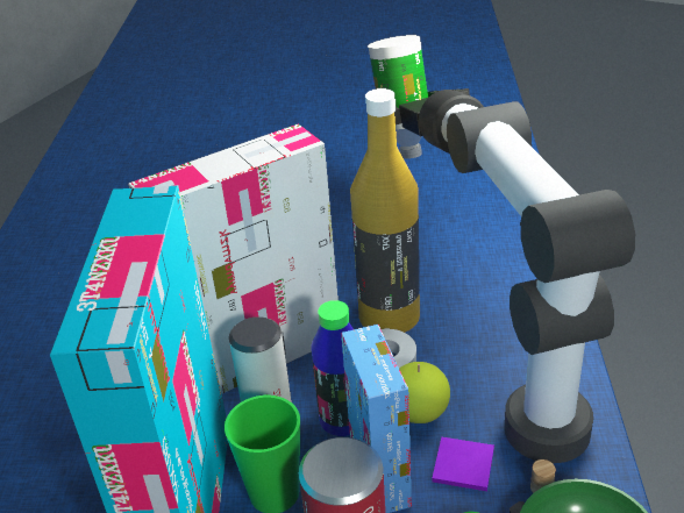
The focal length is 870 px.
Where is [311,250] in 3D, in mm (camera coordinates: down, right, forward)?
(-6, -34, 954)

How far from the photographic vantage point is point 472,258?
1.16m

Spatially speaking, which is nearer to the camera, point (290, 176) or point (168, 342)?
point (168, 342)

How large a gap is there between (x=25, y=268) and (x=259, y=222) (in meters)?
0.48

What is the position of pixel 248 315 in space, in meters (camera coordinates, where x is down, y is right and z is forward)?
(0.065, -0.103, 0.950)

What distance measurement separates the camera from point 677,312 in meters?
2.23

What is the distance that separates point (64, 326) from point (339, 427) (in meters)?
0.39

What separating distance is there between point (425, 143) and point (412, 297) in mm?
457

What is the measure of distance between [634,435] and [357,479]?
1.35 m

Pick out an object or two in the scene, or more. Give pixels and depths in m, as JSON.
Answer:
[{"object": "box", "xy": [144, 369], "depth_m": 0.612}, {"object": "bottle", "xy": [401, 78], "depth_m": 1.147}, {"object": "can", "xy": [259, 358], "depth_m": 0.855}]

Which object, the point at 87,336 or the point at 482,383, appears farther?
the point at 482,383

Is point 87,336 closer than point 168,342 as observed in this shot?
Yes

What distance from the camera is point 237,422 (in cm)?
83.3

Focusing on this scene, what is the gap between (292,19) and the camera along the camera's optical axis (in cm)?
189.5

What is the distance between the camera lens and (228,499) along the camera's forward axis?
86.9 centimetres

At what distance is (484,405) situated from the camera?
3.112 feet

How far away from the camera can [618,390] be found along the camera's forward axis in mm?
2027

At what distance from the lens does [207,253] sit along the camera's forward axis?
2.880 feet
